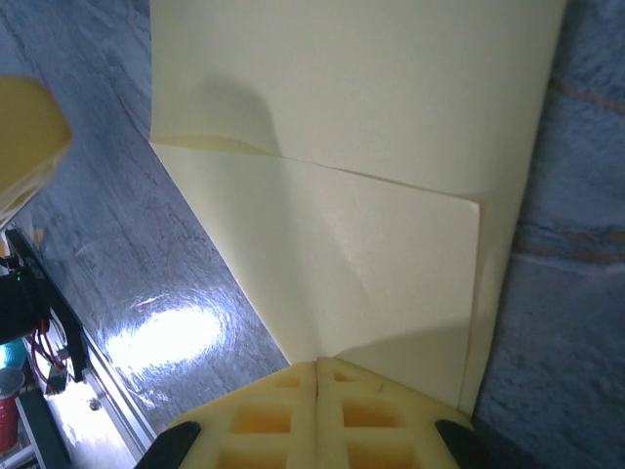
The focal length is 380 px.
Report the depth value at point (405,323). I need it in cm. A rough figure will do. Spell it out.

Seven centimetres.

how far away is point (321,266) from the camera in this shot
I need it in cm. A rough figure will do. Spell it out.

Eight centimetres.

Taking point (338,108) as the reference, how far behind it is point (15,424) in depth in cm? A rough figure will do. Spell it out.

Sixty-two centimetres.

Guess how far point (145,418) is from the lens. I need it in cm. A rough figure will do. Spell it out.

Twenty-three centimetres.

What's the spatial distance between point (348,109) and point (321,266) in cm? A rough figure will do. Spell it out.

Three centimetres.

